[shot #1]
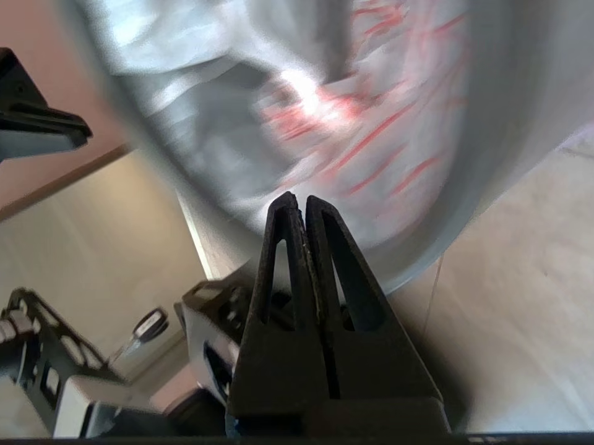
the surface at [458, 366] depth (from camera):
62.6 centimeters
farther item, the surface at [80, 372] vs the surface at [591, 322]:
The surface at [80, 372]
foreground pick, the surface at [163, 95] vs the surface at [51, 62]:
The surface at [163, 95]
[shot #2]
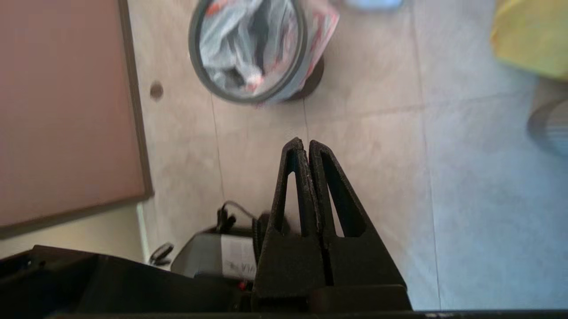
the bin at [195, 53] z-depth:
59.4 centimeters
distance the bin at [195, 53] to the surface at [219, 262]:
47.2 centimeters
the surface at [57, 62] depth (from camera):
78.5 centimeters
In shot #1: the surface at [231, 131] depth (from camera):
24.5 centimeters
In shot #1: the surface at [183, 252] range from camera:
130.0 centimeters
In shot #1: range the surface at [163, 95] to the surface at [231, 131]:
4.6 centimeters
